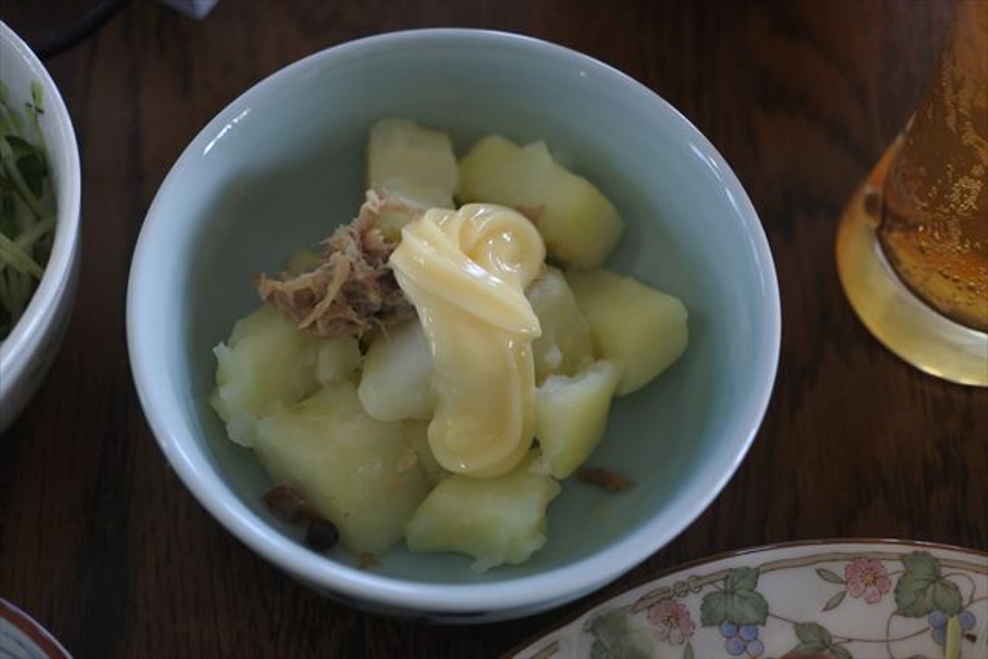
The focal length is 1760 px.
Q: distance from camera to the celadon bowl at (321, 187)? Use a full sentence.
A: Relative to the camera, the celadon bowl at (321, 187) sits at a depth of 43.9 cm.
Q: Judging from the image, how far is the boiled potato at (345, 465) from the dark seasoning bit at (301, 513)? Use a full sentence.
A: Measured in 3D, the distance from the boiled potato at (345, 465) to the dark seasoning bit at (301, 513) is 1.7 cm.
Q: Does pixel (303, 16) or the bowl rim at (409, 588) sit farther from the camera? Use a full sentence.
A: Of pixel (303, 16) and the bowl rim at (409, 588), the camera is farther from pixel (303, 16).
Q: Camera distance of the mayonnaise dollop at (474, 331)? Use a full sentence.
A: The camera is separated from the mayonnaise dollop at (474, 331) by 38.1 cm.
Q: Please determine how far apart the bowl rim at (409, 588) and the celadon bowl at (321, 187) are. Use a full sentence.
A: The bowl rim at (409, 588) and the celadon bowl at (321, 187) are 12.9 cm apart.
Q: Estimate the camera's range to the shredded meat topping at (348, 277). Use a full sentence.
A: From the lens, the shredded meat topping at (348, 277) is about 39.3 cm away.
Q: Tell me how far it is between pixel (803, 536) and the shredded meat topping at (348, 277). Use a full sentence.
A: The Euclidean distance from pixel (803, 536) to the shredded meat topping at (348, 277) measures 12.2 cm.
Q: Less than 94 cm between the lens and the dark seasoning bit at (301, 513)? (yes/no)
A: Yes
